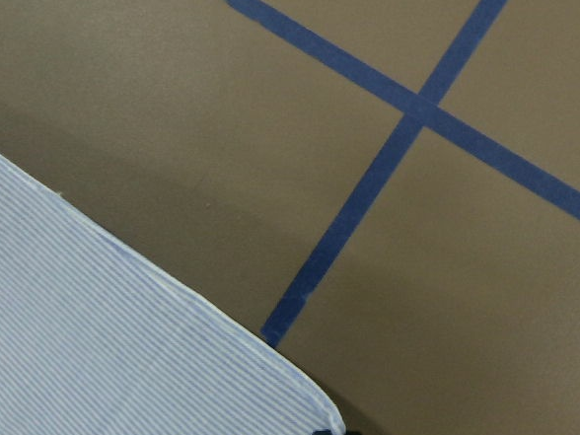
- What distance separates point (565, 352) from the camera, in inches? No need to be exact. Digits only.
= 7
- Estimate the distance from the camera to point (65, 398). (in inches) No need to be exact. Digits only.
= 8
- distance from camera to point (303, 246), in inches? No need to be exact. Digits only.
= 8
- How far does point (124, 49) lie from the point of view of this shot, in inches? No need to be exact. Digits only.
= 9
- Looking at this photo, what's the depth of point (252, 245), in inches? No need to be exact. Digits only.
= 8
- Where along the depth axis is point (115, 126), counting from the camera, in inches? No need to be exact. Digits only.
= 9
